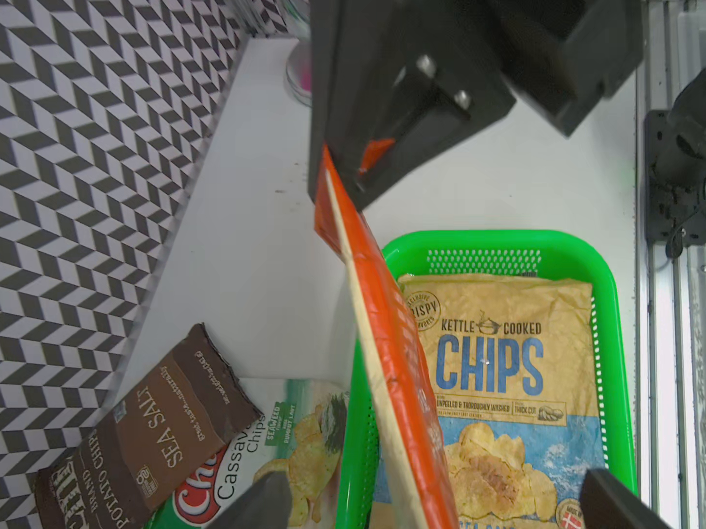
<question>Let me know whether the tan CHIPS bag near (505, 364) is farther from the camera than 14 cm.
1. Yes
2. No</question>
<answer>1</answer>
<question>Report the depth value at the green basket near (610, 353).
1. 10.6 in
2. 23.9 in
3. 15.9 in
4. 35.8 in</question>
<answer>1</answer>
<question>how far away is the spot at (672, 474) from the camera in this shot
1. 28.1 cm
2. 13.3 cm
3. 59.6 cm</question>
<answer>1</answer>
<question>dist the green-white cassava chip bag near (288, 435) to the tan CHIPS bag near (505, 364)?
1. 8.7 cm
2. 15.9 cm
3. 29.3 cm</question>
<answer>3</answer>
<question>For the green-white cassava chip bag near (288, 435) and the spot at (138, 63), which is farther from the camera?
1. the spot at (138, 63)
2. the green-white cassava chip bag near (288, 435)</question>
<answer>1</answer>
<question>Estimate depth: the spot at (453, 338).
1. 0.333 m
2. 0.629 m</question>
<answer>1</answer>
